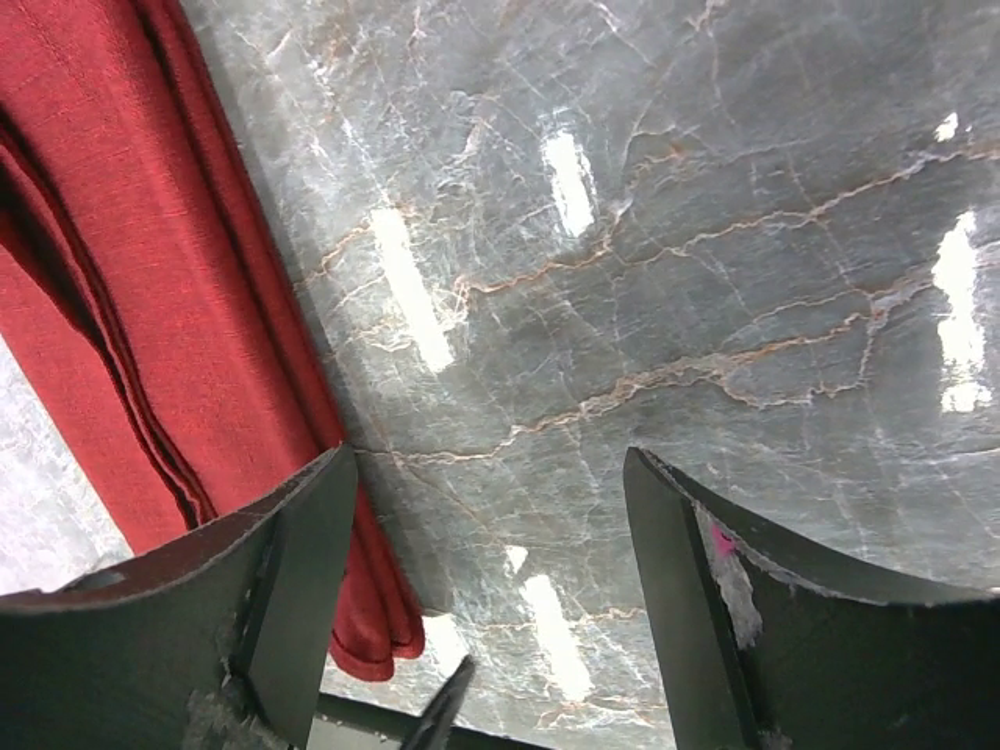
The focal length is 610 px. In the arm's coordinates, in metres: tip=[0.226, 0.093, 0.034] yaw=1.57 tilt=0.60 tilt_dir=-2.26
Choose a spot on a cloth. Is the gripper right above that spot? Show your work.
Cloth: at (153, 328)
Going straight down, the gripper lands at: (531, 414)
Gap right in the image ≈ -0.143 m
Gap up in the image ≈ 0.001 m
Image right, in the arm's axes = (cos(yaw), sin(yaw)) = (cos(1.57), sin(1.57)) = (0.001, 1.000)
Image up, in the arm's axes = (-sin(yaw), cos(yaw)) = (-1.000, 0.001)
Move = gap right · image right + gap up · image up = -0.143 · (0.001, 1.000) + 0.001 · (-1.000, 0.001) = (-0.001, -0.143) m
New position = tip + move = (0.226, 0.093) + (-0.001, -0.143) = (0.225, -0.050) m
Length of the move = √((-0.001)² + (-0.143)²) = 0.143 m
Lined up (within 0.02 m)? 0.143 ≥ 0.02, so no
